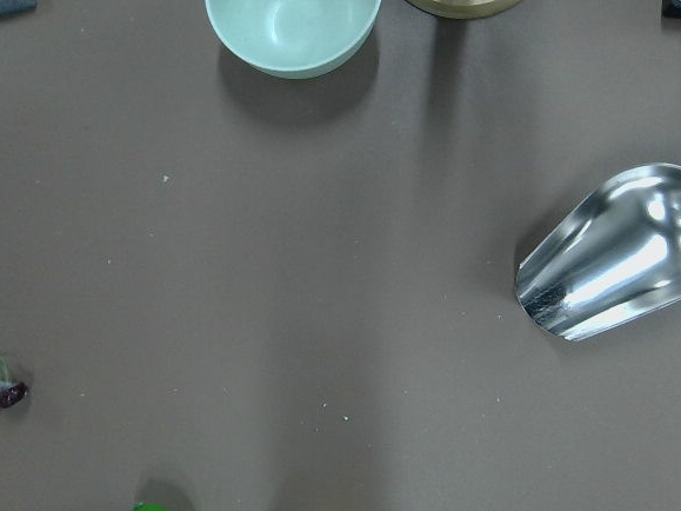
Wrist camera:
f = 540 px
Checking: how far is the surface at (666, 133) from the surface at (92, 478)? Answer in m.
=> approximately 0.535 m
What distance is there between the surface at (469, 387) and the surface at (72, 412)? Answer in m.
=> approximately 0.326 m
Along the viewing direction, how far away is the surface at (60, 271)? Answer in m.
=> approximately 0.469 m
Does the gap between the lens and the surface at (666, 133) exceed 0.8 m?
=> no
I need the actual distance from the surface at (220, 241) to the surface at (60, 271), not the on-screen one. Answer in m.
=> approximately 0.142 m
How much distance separates the camera from the surface at (188, 306)? Answer in m.
=> approximately 0.452 m
